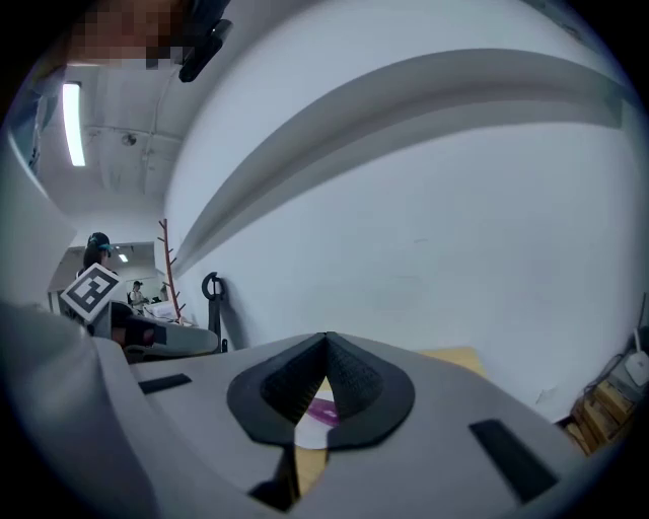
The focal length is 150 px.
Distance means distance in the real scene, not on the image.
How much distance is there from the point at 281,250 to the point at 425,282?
1.723 feet

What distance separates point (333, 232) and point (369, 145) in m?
0.305

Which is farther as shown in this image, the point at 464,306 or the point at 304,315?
the point at 304,315

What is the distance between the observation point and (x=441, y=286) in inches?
13.88

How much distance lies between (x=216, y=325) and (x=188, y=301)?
5.146 feet

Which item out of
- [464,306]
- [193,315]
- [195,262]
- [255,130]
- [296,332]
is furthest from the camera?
[193,315]

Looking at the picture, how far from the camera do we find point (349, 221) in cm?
46.5

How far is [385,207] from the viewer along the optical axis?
0.408 m

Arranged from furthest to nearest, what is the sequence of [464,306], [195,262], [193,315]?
[193,315] → [195,262] → [464,306]

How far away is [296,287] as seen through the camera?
0.593 m

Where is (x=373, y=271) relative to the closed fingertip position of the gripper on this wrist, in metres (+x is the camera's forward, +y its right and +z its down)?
(0.336, 0.148, -0.013)

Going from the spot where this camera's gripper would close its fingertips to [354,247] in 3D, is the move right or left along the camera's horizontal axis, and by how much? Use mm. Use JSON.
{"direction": "right", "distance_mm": 94}

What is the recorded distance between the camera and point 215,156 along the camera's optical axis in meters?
0.591

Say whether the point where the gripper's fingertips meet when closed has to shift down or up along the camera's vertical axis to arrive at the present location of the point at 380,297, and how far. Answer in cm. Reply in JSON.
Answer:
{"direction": "down", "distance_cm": 6.7}

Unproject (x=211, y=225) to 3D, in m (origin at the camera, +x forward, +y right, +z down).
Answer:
(0.881, -0.777, -0.219)

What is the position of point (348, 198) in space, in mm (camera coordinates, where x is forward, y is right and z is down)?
(458, 69, -188)

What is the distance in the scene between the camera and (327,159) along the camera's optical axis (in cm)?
47.7

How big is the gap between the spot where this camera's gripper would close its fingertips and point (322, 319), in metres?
0.474

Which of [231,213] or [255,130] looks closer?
[255,130]

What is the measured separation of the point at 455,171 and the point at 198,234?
1.448 metres

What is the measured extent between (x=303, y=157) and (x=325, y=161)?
4.08 inches

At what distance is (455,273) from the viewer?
33.2 centimetres

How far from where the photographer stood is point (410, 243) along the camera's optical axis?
1.267 ft

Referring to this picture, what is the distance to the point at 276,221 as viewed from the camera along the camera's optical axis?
2.019 ft

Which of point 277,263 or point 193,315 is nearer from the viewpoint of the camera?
point 277,263

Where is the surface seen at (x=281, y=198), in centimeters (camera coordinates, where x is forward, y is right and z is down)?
(59.1, -18.5, -24.6)

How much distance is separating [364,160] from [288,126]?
257 mm
